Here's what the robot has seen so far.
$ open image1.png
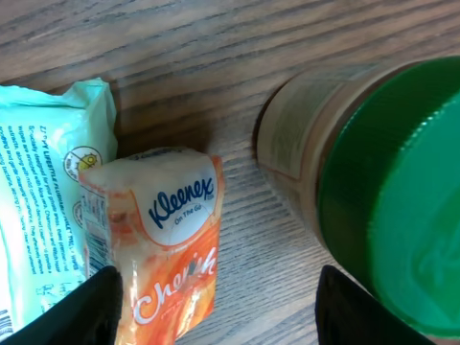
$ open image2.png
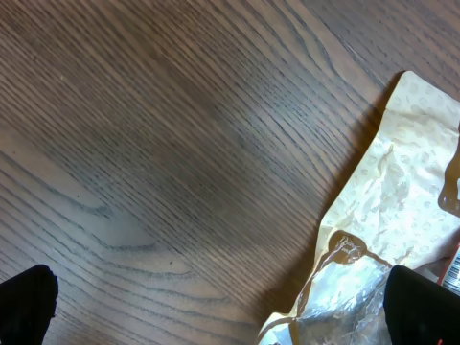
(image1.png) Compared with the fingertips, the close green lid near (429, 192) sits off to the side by 45 millimetres right.
